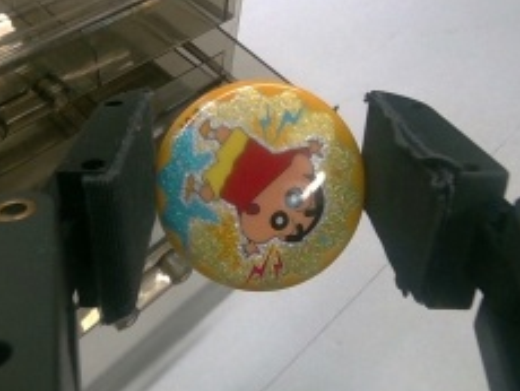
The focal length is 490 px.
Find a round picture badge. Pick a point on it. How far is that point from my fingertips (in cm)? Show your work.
Where the fingertips would meet: pixel (247, 155), depth ≈ 10.8 cm
Round picture badge: pixel (256, 159), depth ≈ 9.4 cm
Ahead = object depth − fingertip depth = 9.4 − 10.8 = -1.4 cm
Right of the fingertips ≈ 0.1 cm
Down from the fingertips ≈ 0.1 cm
Distance = √(ahead² + right² + down²) = √((-1.4)² + 0.1² + 0.1²) = 1.4 cm
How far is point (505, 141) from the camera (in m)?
0.308
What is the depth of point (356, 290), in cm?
23.4
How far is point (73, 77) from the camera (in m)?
0.184
